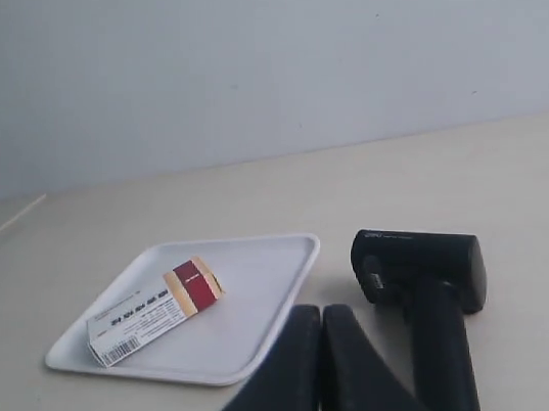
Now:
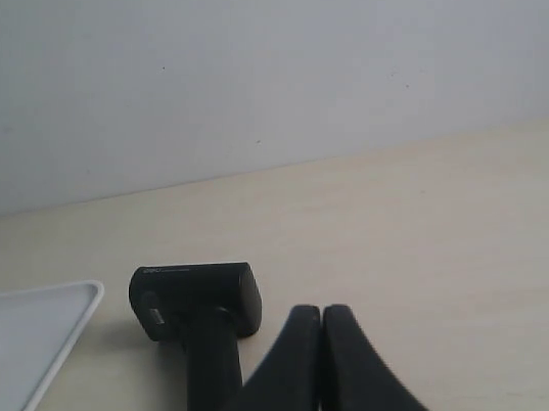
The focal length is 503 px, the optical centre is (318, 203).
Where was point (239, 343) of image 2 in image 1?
[466, 319]
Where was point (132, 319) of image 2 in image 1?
[349, 277]
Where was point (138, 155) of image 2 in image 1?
[346, 109]
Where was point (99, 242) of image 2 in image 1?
[312, 195]
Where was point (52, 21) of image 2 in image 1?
out of view
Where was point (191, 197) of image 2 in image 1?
[398, 153]
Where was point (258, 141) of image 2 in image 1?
[472, 92]
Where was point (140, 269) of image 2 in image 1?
[361, 232]
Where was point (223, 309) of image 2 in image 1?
[448, 283]
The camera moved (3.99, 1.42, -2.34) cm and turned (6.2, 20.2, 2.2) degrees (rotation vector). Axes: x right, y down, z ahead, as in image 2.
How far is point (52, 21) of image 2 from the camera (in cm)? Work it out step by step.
In image 1: out of view, so can't triangulate
Depth by eye ≈ 60.6 cm
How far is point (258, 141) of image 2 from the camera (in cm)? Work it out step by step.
In image 1: (472, 92)
Lens distortion: small
Corrected for the turn = (472, 92) rotated by (-6.2, -20.2, -2.2) degrees = (286, 150)
Parallax in x = 286 - 258 = 28 px
Pixels from centre = 286 - 318 = -32 px
Depth = (focal length · move right - pixels from centre · move ahead) / parallax = (503 · 3.99 - (-32) · (-2.34)) / 28 = (2006.97 - 74.88) / 28 = 1932.09 / 28 = 69.0 cm
